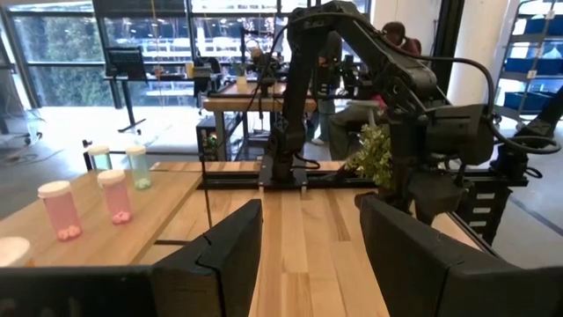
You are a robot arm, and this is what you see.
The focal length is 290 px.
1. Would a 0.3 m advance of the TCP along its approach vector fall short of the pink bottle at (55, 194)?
No
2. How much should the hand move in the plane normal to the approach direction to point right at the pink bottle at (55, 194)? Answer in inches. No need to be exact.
Left by 10 in, down by 3 in
